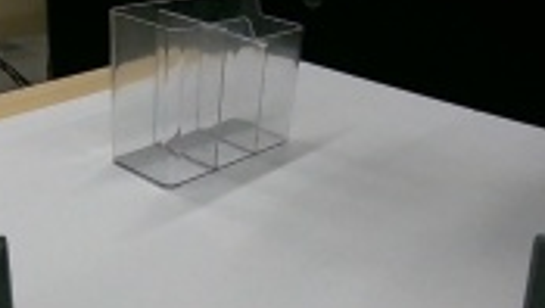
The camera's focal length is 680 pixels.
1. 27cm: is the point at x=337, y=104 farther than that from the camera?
Yes
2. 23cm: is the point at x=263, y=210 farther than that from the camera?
Yes
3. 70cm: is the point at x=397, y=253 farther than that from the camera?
No
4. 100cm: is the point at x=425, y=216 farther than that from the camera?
No
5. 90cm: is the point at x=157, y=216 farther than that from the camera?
No
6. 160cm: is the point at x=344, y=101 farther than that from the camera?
No
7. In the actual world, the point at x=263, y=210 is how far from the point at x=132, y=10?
15cm
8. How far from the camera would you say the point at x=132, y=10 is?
43cm
